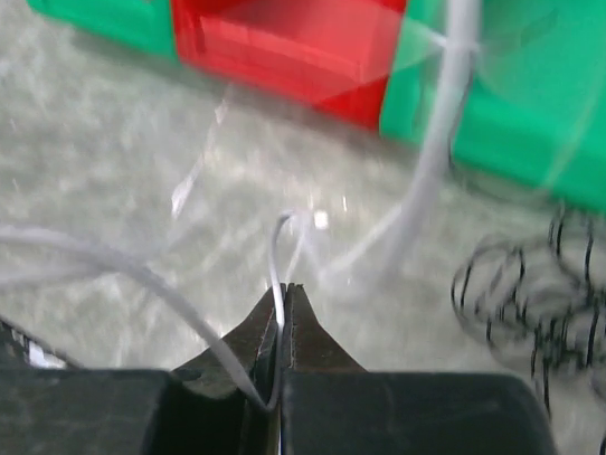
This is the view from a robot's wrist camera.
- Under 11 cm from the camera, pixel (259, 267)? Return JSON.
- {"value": false}
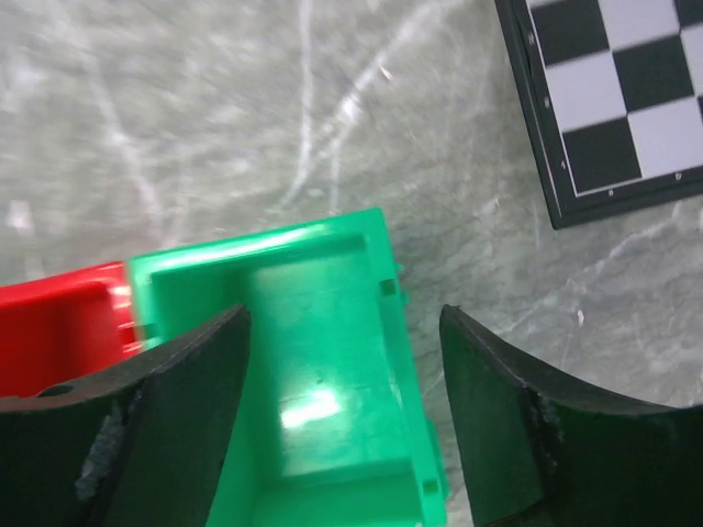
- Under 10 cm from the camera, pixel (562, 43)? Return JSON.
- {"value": false}
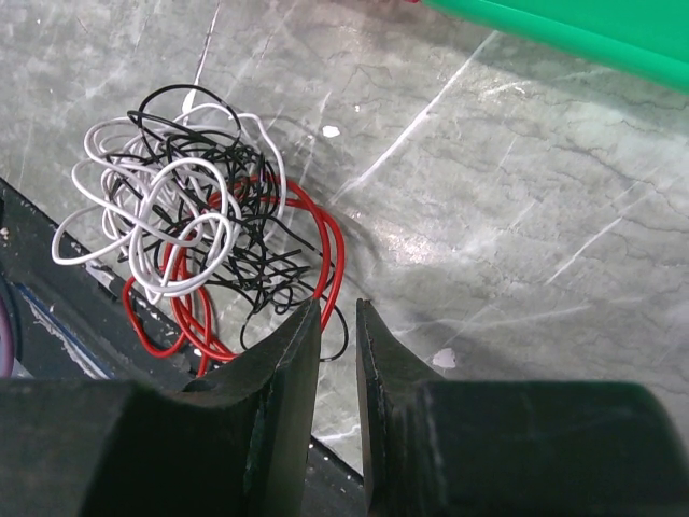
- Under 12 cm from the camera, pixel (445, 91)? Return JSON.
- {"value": false}
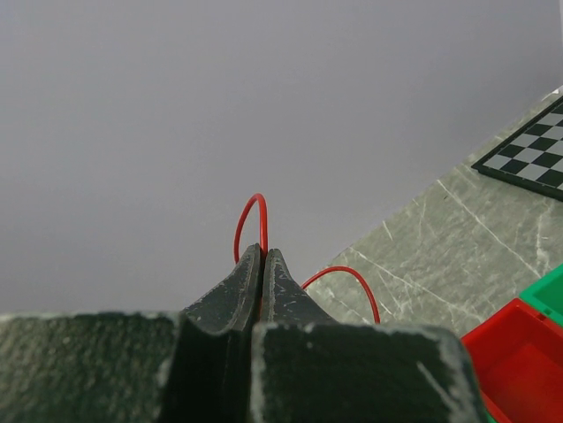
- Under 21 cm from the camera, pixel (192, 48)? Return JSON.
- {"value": false}
